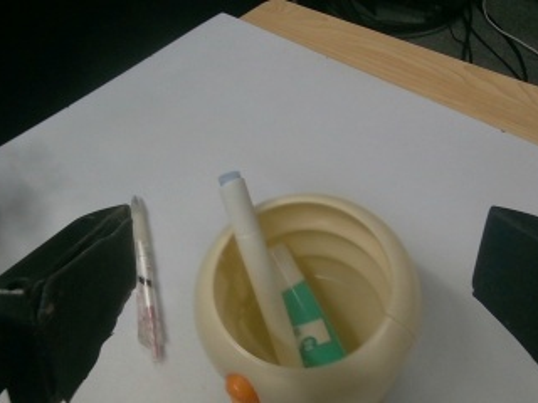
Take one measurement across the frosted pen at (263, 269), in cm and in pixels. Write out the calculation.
True size ≈ 1.3 cm
Opposite edges: (247, 275), (273, 266)
Size in pixels = √((273 − 247)² + (275 − 266)²) = 28 px
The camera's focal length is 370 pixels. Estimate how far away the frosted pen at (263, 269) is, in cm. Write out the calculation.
Distance = focal length × true size / size in pixels = 370 × 1.3 / 28 = 17.2 cm
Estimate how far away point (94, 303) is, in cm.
7.2
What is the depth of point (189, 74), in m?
0.443
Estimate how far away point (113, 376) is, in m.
0.245
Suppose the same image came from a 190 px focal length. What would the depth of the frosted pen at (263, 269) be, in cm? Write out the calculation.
Distance = focal length × true size / size in pixels = 190 × 1.3 / 28 = 8.8 cm
